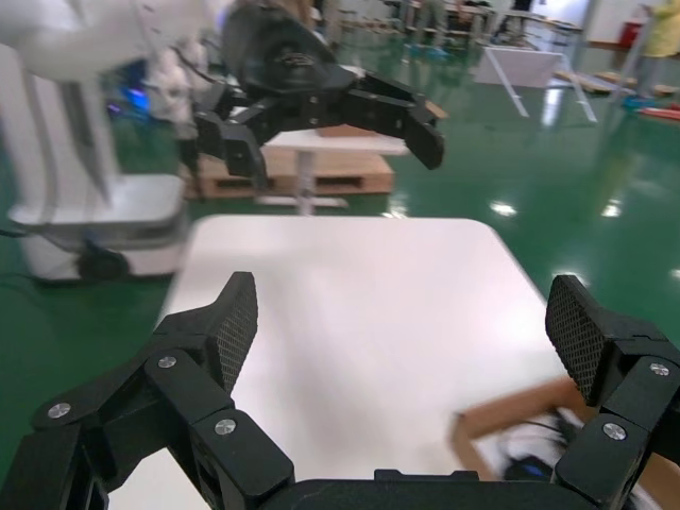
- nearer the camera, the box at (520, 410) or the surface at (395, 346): the box at (520, 410)
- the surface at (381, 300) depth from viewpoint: 0.705 m
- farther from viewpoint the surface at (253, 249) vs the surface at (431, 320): the surface at (253, 249)
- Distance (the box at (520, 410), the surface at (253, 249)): 0.518 m
